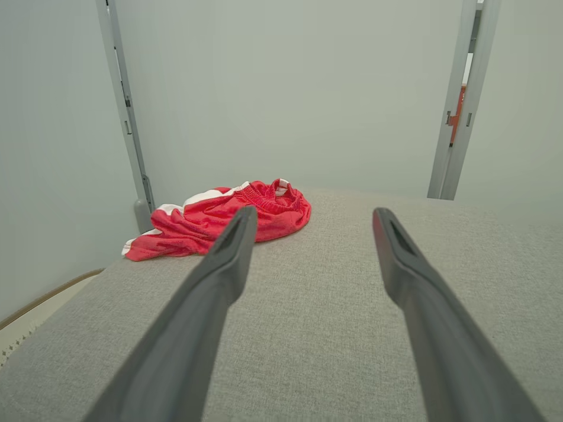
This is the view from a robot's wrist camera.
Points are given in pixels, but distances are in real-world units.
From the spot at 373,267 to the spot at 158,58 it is 0.917 metres.
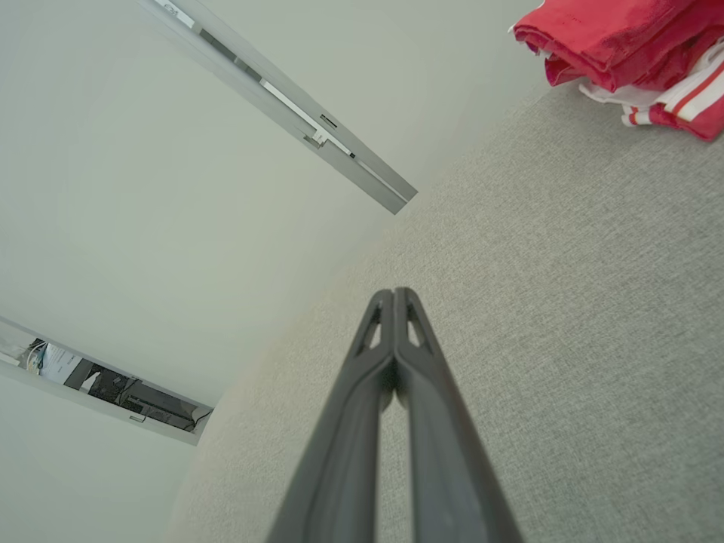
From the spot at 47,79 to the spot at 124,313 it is 0.609 metres.
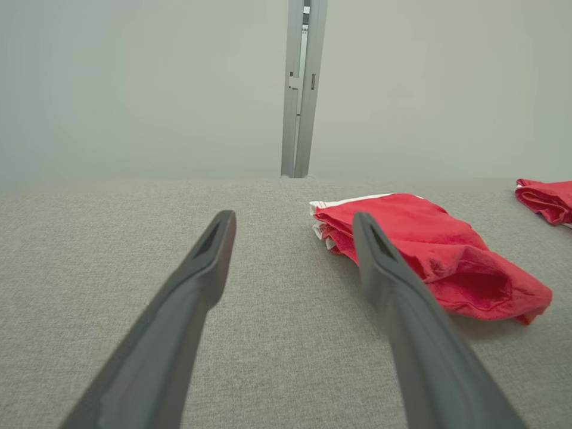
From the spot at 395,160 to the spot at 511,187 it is 0.352 metres.
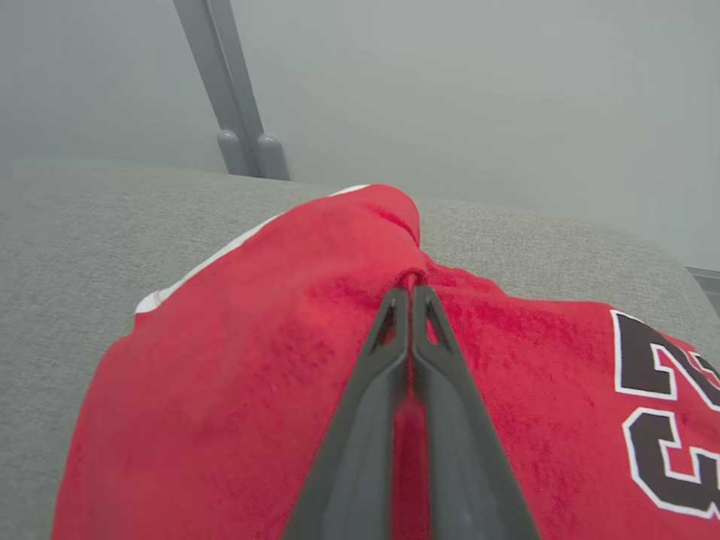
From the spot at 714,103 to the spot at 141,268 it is 0.646 metres.
